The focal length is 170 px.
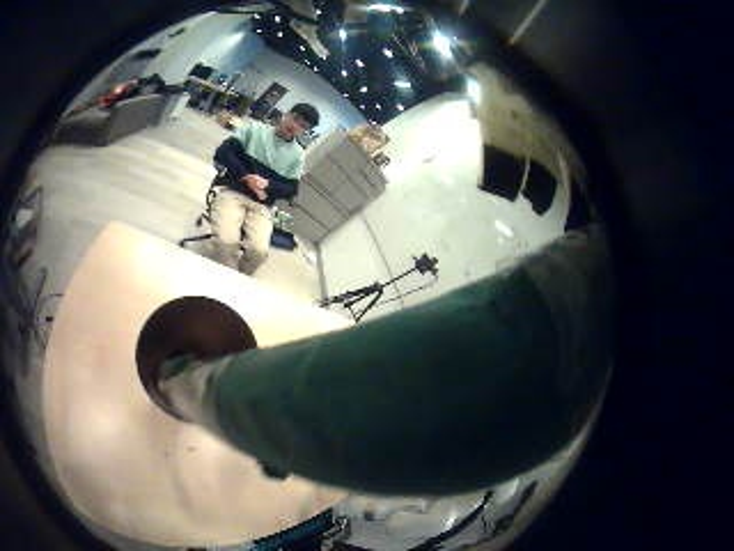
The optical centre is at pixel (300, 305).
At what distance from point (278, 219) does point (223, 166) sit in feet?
4.126

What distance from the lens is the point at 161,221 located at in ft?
3.370

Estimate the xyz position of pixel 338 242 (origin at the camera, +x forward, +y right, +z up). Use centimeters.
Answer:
(213.8, 46.2, 82.9)

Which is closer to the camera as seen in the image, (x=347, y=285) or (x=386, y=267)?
(x=386, y=267)

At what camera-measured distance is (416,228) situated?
4.381 feet

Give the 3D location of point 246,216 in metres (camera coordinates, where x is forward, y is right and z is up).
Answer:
(0.928, -0.337, 0.531)

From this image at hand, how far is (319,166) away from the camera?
150.2 cm

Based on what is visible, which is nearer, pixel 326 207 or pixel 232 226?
pixel 232 226

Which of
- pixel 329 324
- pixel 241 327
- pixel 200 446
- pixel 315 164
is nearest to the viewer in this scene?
pixel 241 327

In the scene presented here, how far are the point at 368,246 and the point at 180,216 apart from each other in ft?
6.081

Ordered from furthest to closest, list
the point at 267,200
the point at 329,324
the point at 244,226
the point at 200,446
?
the point at 267,200
the point at 244,226
the point at 329,324
the point at 200,446

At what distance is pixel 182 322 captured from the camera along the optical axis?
0.483ft

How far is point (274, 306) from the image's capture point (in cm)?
56.1

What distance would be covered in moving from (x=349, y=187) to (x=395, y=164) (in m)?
0.845

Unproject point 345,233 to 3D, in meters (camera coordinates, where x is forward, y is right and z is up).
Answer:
(2.089, 0.547, 0.943)

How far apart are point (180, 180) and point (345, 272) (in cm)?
206.7

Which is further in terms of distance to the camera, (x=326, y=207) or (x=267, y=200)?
(x=326, y=207)

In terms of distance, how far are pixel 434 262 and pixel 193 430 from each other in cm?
119.1

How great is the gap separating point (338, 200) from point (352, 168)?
0.432 meters

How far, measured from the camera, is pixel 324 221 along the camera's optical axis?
2.140 meters

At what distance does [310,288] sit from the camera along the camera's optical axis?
201.9 cm

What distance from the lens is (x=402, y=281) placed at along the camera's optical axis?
1.338m

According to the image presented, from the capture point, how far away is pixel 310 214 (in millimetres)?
2034
